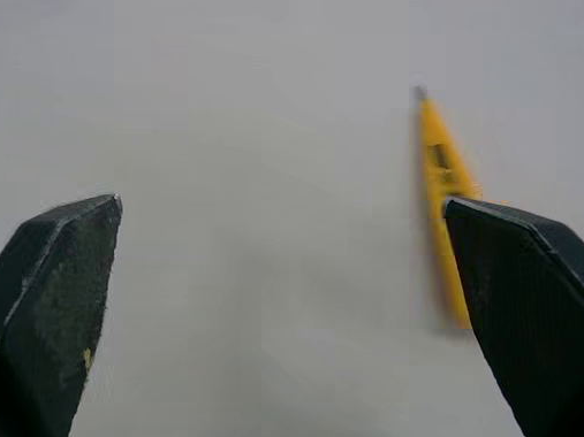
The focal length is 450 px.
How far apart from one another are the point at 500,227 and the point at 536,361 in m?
0.02

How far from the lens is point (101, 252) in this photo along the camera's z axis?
3.36 inches

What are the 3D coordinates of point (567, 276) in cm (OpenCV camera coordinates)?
(3.8, 0.8, 6.5)

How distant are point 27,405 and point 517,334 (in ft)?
0.24

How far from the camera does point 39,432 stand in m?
0.06

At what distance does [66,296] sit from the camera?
0.220 feet

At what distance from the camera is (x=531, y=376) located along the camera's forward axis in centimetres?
7.1

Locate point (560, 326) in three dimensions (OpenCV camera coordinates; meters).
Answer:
(0.038, 0.015, 0.065)

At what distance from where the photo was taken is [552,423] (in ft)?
0.22

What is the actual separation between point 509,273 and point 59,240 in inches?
2.82

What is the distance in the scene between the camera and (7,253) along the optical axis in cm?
6.3

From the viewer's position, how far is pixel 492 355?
3.20 inches

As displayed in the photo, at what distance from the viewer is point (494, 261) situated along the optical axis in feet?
0.27

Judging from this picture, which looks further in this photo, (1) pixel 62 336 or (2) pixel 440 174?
(2) pixel 440 174

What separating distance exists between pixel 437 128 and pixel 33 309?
0.20 metres

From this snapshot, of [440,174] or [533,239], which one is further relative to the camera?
[440,174]

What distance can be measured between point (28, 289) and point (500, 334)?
74 mm

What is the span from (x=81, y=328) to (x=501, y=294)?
0.07m

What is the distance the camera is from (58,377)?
64mm

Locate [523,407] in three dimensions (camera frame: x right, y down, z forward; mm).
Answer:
(37, 30, 73)
